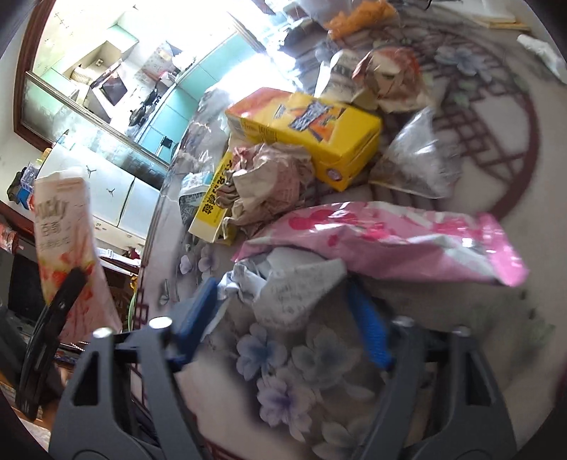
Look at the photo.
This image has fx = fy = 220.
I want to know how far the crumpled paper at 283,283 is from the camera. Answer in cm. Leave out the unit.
10.4
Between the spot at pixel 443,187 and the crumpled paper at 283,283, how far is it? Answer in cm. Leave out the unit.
10.6
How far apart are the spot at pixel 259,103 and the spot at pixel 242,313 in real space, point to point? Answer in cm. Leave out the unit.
19.2
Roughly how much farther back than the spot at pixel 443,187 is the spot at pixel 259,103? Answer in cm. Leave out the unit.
7.8
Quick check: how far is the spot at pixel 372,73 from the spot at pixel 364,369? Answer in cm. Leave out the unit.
21.4
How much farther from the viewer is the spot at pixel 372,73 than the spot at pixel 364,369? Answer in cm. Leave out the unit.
2.4
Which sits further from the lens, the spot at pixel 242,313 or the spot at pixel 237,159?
spot at pixel 242,313
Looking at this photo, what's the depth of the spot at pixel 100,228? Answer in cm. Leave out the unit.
131.9
